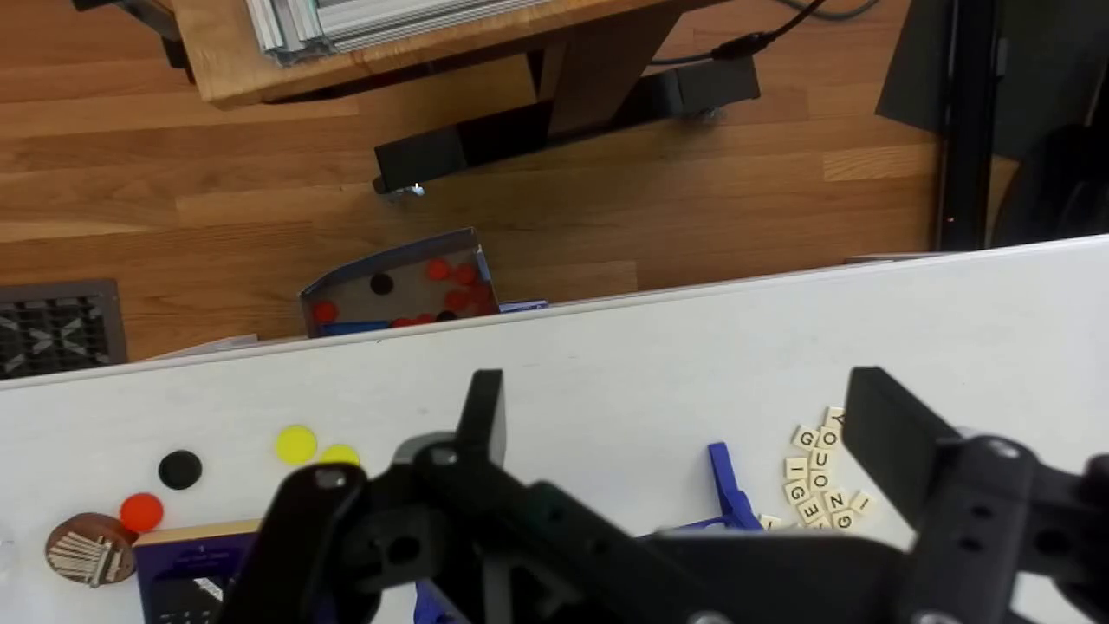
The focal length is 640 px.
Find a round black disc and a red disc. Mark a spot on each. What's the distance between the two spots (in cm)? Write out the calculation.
Round black disc: at (178, 469), depth ≈ 52.6 cm
Red disc: at (140, 510), depth ≈ 52.8 cm
Offset in the image plane ≈ 4.7 cm
Depth offset = 52.8 − 52.6 = 0.2 cm
Distance = √(offset in the image plane² + depth offset²) = √(4.7² + 0.2²) = 4.7 cm
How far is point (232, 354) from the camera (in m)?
0.525
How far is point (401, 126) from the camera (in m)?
1.130
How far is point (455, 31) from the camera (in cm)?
49.4
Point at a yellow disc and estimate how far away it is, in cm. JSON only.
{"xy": [295, 447], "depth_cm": 53.2}
